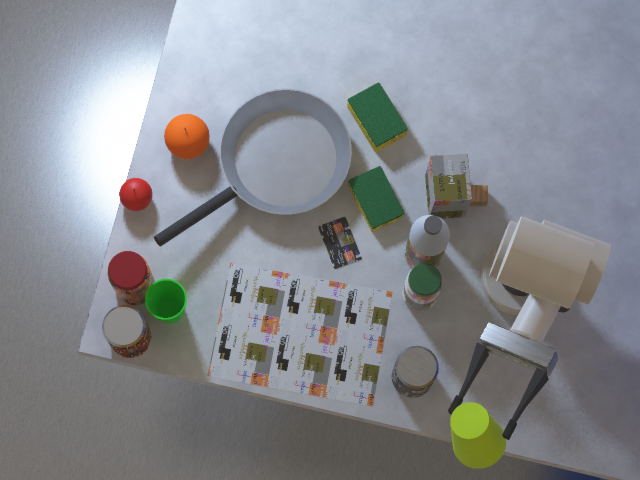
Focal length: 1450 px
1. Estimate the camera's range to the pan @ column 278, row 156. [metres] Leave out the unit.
2.67
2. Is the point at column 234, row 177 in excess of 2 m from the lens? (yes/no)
yes
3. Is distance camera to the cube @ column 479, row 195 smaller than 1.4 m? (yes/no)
no
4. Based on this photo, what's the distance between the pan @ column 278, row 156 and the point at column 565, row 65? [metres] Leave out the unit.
0.57
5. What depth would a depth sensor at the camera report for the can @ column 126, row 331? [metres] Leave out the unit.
2.48
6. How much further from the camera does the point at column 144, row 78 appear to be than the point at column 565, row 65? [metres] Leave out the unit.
0.81
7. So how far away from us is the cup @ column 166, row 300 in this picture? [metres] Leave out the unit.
2.60
